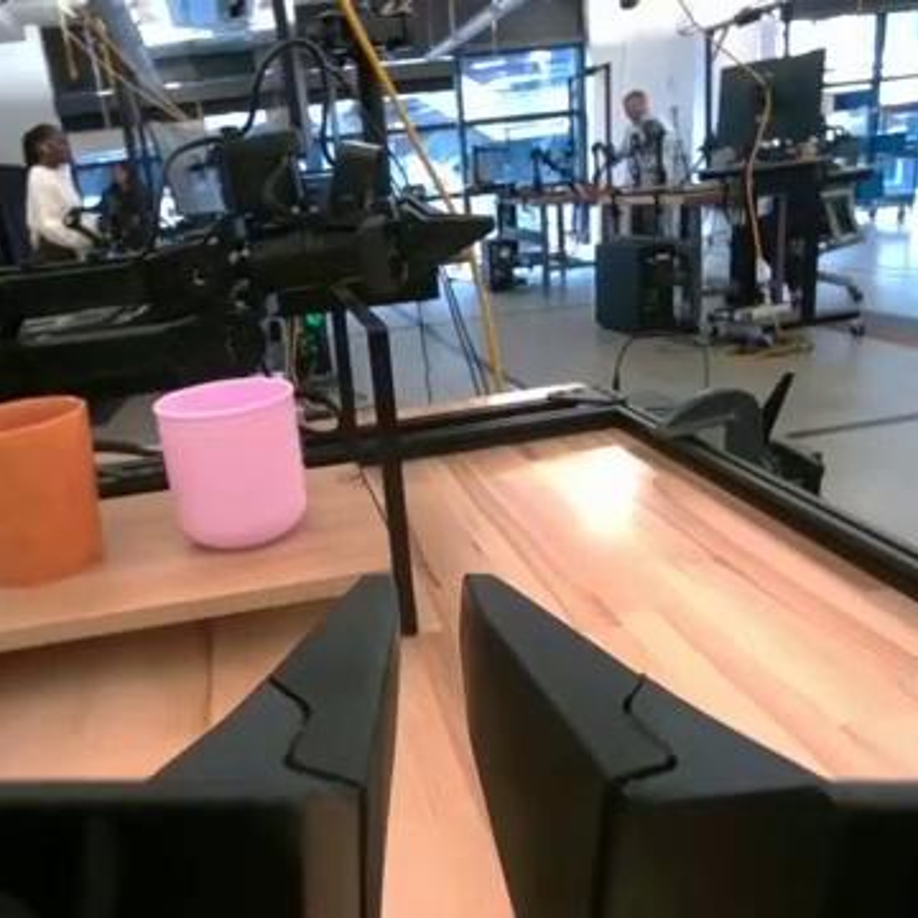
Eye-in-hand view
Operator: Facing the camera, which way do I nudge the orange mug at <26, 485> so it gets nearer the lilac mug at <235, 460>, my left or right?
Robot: left
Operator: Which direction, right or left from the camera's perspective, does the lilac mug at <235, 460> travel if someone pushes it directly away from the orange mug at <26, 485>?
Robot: right
